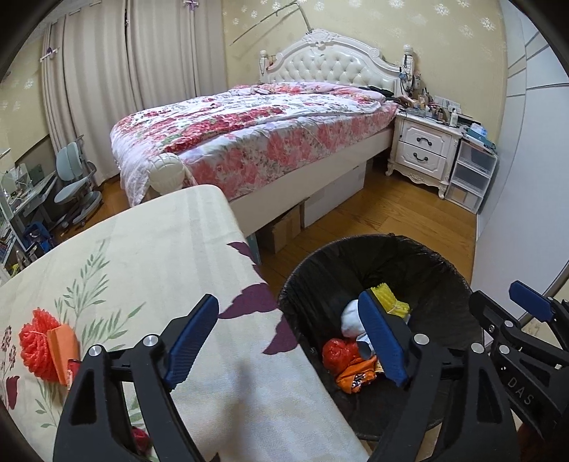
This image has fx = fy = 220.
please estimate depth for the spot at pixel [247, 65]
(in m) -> About 2.35 m.
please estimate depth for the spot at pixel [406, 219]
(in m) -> About 1.22 m.
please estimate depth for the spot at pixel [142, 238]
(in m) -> About 0.22 m.
